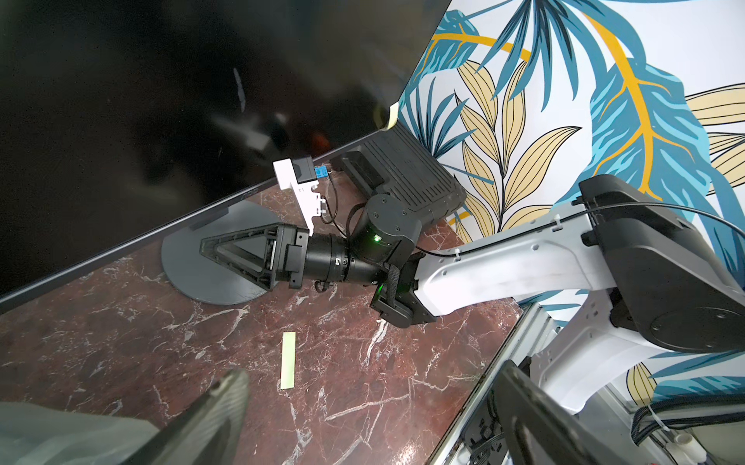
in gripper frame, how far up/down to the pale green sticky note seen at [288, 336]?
down 243 mm
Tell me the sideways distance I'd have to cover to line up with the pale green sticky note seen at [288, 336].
left 134 mm
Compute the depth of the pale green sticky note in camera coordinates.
around 420 mm
